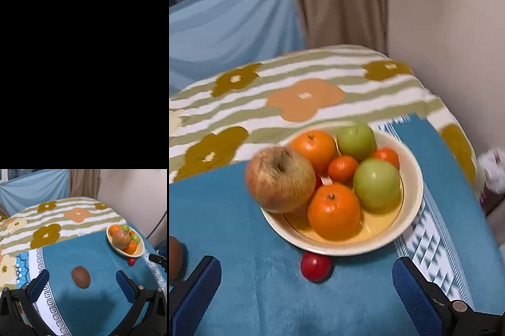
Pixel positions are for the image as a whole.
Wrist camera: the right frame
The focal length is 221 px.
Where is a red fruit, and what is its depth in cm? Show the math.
Pixel: (316, 267)
Edges: (299, 264), (332, 272)
Apparent size = sqrt((332 - 299)^2 + (272 - 264)^2) = 34 px
Physical size ≈ 3.5 cm
Depth = focal length * physical size / apparent size = 221 * 3.5 / 34 = 22.8 cm
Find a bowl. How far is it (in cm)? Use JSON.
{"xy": [412, 205], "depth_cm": 22.0}
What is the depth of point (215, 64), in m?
1.214
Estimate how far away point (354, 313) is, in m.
0.198
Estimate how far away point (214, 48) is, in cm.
111.8
